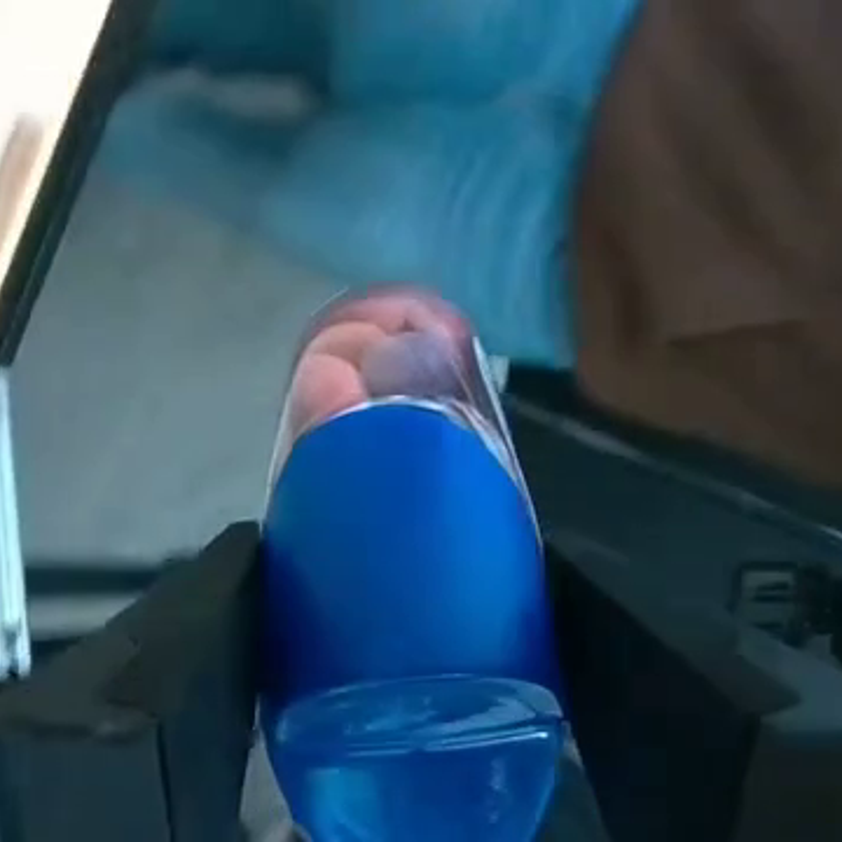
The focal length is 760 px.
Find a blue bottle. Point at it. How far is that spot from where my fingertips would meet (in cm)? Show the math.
Where the fingertips would meet: at (406, 560), depth ~ 11.0 cm
Blue bottle: at (415, 733), depth ~ 8.6 cm
Ahead = object depth - fingertip depth = 8.6 - 11.0 = -2.4 cm
Right of the fingertips ~ -0.1 cm
Down from the fingertips ~ 1.6 cm
Straight-line distance = sqrt(ahead**2 + right**2 + down**2) = sqrt((-2.4)**2 + (-0.1)**2 + 1.6**2) = 2.9 cm
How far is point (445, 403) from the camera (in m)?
0.099
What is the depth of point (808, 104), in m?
0.445
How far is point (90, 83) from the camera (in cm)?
37.3
